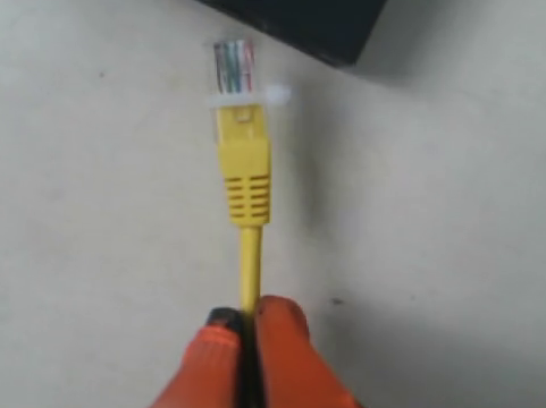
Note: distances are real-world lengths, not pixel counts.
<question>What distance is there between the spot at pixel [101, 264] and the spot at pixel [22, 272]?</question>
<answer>Best guess: 21 millimeters.</answer>
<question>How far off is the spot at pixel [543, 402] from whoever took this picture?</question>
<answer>It's 157 millimeters away.</answer>
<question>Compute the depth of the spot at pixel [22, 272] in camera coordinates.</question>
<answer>Depth: 148 millimeters.</answer>
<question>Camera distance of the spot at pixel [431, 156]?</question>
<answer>Approximately 144 millimeters.</answer>
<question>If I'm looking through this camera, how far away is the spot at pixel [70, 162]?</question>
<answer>142 millimeters from the camera.</answer>
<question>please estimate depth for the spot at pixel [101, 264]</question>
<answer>Maybe 148 millimeters.</answer>
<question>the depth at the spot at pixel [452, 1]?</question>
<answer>Approximately 136 millimeters.</answer>
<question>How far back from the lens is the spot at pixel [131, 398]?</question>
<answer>The depth is 156 millimeters.</answer>
